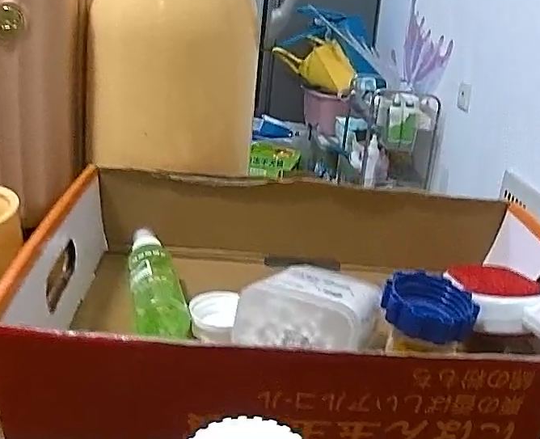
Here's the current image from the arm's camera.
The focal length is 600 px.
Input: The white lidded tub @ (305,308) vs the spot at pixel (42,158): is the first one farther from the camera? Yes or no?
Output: No.
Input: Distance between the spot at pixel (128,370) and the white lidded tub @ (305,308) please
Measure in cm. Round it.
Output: About 10 centimeters.
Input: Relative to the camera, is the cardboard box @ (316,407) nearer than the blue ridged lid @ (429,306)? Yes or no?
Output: Yes.
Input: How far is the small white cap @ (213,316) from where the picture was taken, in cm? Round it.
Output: About 36 centimeters.
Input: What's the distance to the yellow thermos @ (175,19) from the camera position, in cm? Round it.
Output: About 42 centimeters.
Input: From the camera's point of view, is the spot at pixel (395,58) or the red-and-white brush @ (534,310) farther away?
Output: The spot at pixel (395,58).
